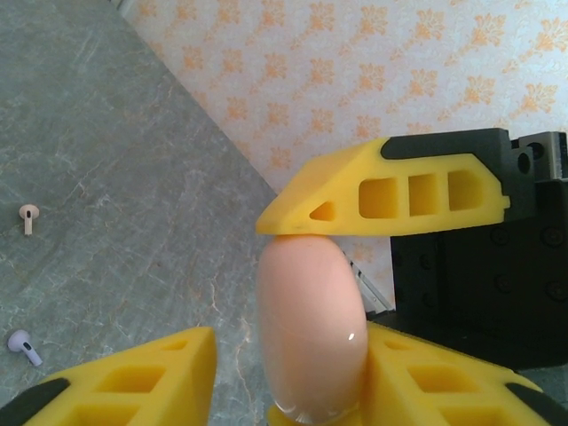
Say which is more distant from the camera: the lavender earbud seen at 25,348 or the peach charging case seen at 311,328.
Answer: the lavender earbud
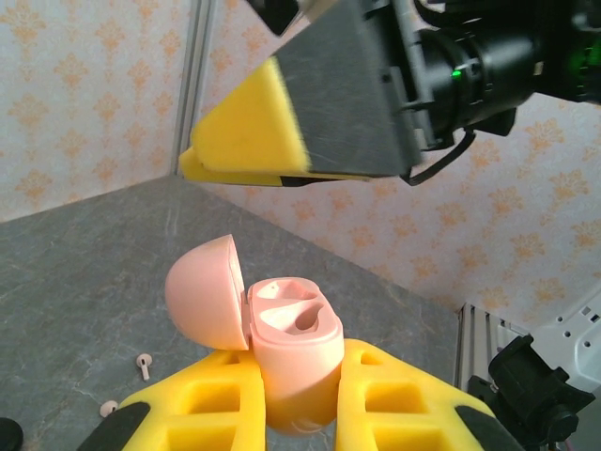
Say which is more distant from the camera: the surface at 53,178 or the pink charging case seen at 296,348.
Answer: the surface at 53,178
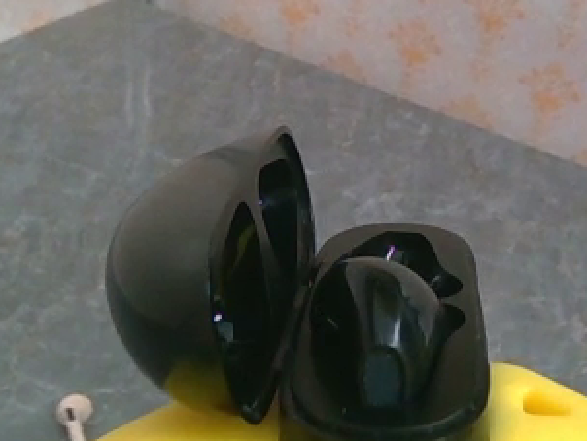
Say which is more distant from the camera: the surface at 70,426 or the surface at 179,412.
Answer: the surface at 70,426
